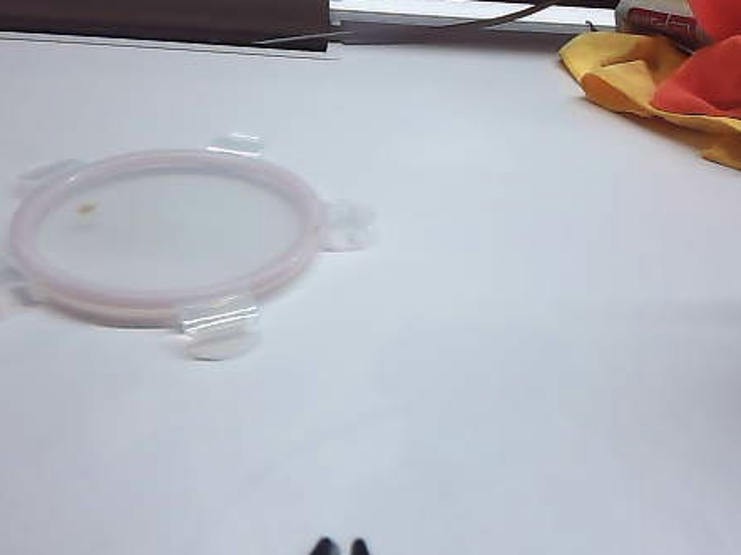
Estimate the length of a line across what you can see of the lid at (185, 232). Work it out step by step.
Real size ~ 15.5 cm
Edges: (17, 261), (322, 210)
Apparent size = sqrt((322 - 17)**2 + (261 - 210)**2) = 309 px
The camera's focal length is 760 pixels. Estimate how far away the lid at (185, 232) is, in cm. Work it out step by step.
Distance from the camera = focal length * real size / apparent size = 760 * 15.5 / 309 = 38.1 cm
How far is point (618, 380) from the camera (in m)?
0.335
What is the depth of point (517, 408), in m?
0.315
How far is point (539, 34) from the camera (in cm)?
77.7
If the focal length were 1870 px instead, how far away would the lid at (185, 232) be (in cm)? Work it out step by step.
Distance from the camera = focal length * real size / apparent size = 1870 * 15.5 / 309 = 93.8 cm
